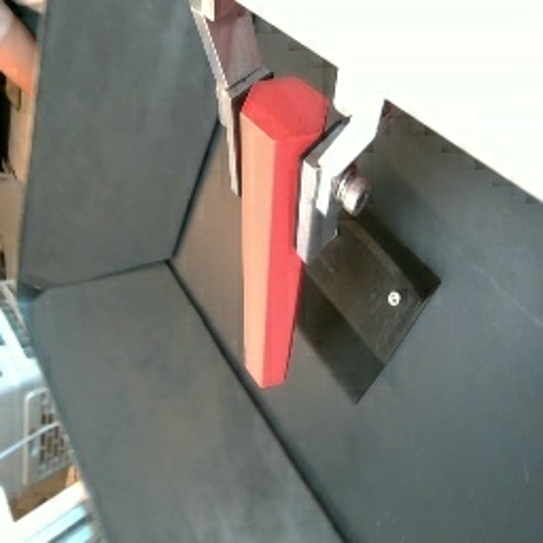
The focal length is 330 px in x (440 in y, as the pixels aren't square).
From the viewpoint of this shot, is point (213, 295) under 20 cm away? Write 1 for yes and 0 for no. 0
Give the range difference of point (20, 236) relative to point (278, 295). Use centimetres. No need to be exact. 31 cm.
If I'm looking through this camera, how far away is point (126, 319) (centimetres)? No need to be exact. 48 cm.
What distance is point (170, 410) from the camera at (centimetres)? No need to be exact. 42 cm.
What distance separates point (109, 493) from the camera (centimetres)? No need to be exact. 39 cm.
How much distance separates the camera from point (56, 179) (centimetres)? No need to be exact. 44 cm.
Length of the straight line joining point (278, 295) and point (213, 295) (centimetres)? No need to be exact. 30 cm.
